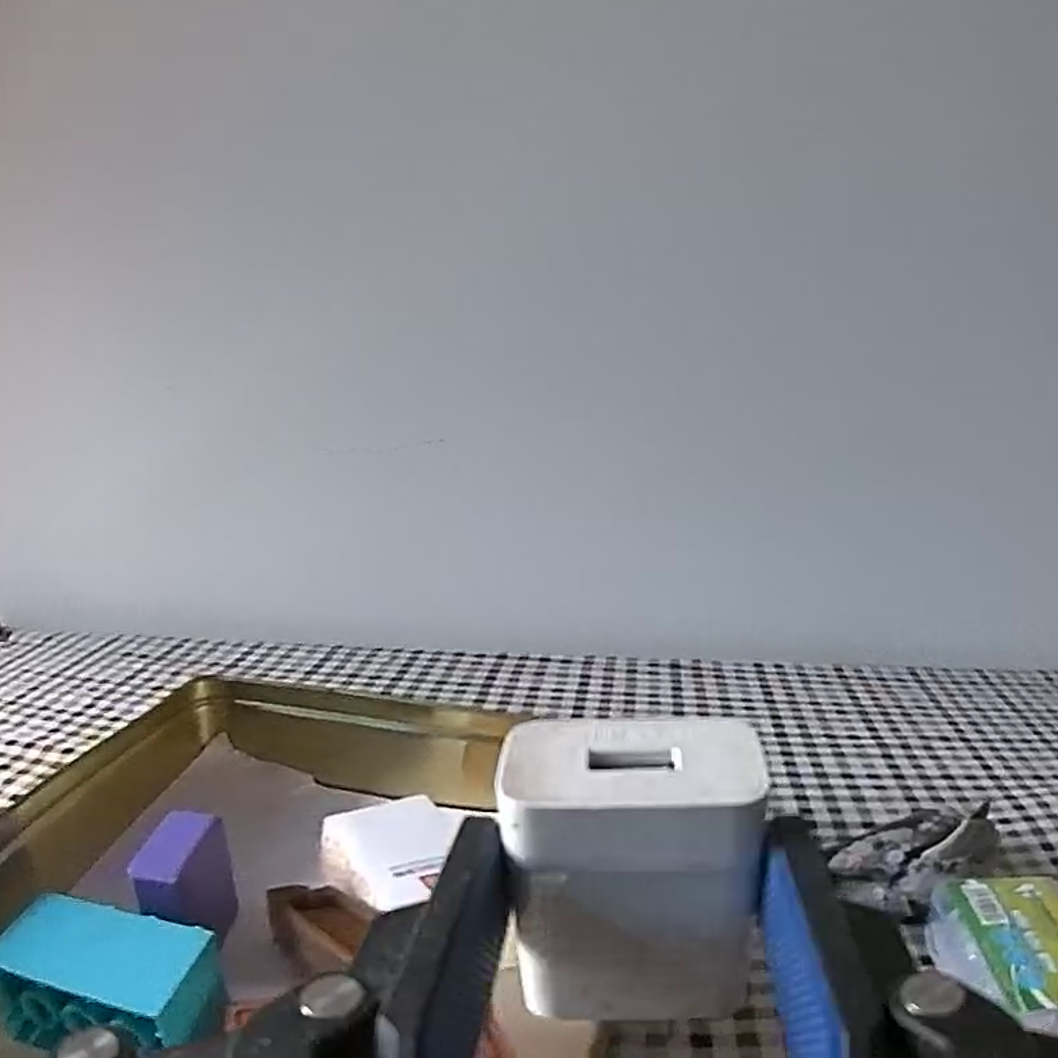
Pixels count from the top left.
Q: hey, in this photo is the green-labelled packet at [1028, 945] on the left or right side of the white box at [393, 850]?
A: Right.
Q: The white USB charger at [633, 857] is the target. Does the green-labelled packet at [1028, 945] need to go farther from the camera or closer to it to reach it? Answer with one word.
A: Closer.
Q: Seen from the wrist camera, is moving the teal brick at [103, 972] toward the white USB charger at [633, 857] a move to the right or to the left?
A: Right.
